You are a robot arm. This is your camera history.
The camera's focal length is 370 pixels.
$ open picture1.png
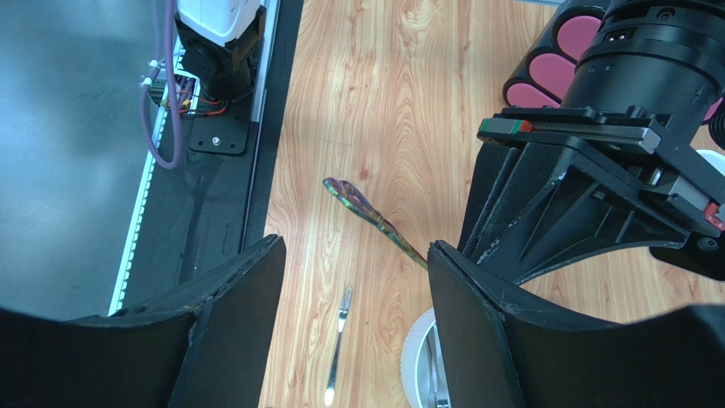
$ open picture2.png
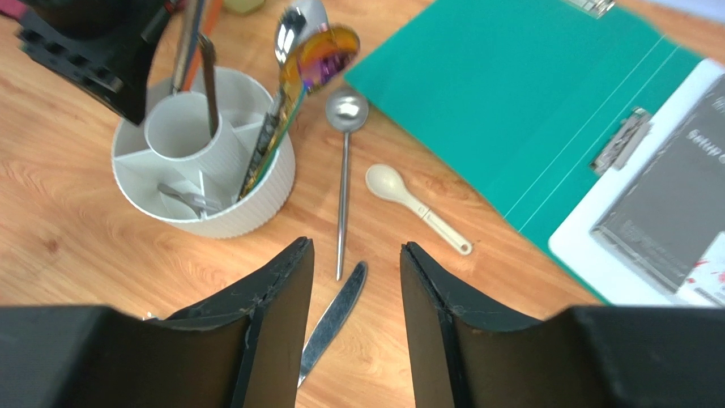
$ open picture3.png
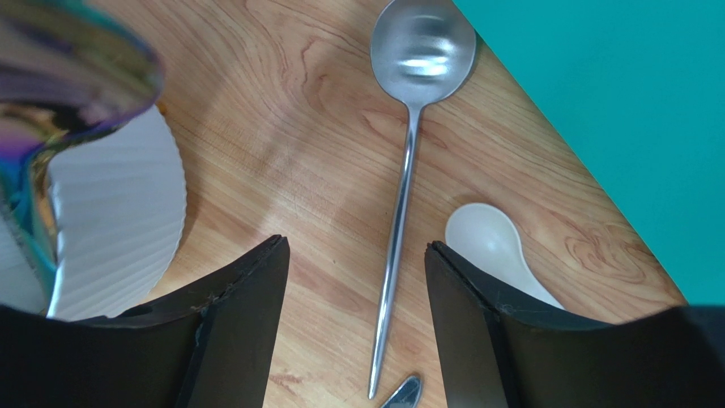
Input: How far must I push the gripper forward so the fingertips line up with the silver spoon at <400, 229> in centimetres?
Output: 3.0 cm.
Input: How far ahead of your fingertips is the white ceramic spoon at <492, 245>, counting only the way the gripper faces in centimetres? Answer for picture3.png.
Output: 1.8 cm.
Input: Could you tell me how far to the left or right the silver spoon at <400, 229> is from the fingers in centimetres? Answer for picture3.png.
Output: 2.3 cm to the right.
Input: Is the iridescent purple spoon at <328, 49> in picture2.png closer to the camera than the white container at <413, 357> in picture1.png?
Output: Yes.
